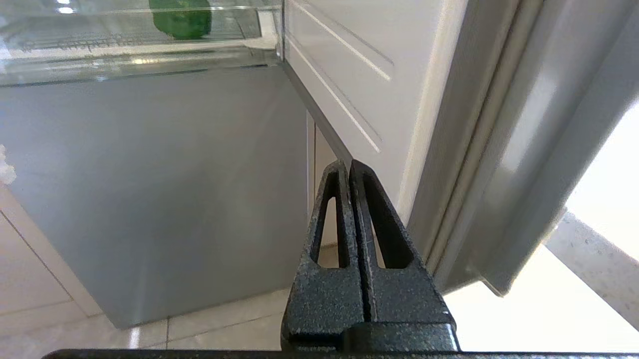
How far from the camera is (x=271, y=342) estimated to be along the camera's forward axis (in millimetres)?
953
